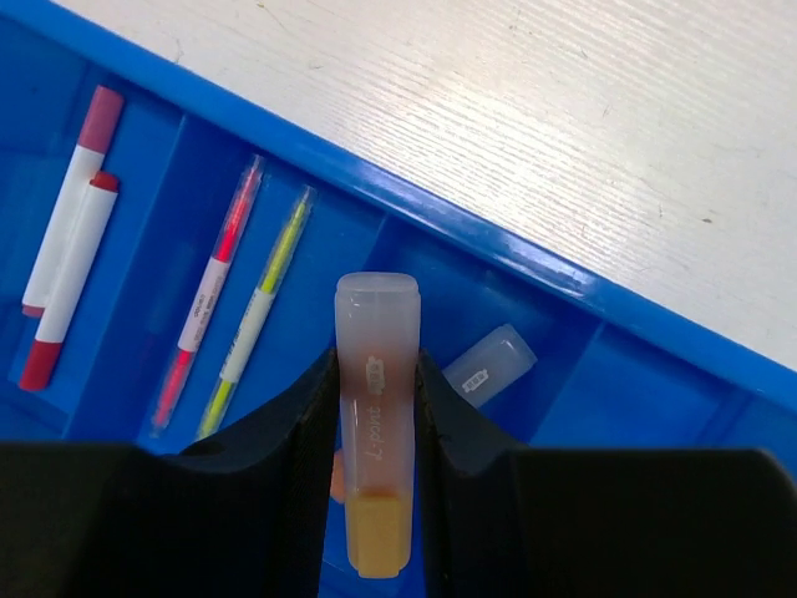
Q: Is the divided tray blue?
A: Yes, the divided tray is blue.
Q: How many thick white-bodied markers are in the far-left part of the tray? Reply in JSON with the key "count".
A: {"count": 2}
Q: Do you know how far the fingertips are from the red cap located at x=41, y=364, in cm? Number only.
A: 20.8
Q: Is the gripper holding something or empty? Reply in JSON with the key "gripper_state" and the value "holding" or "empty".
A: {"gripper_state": "holding"}
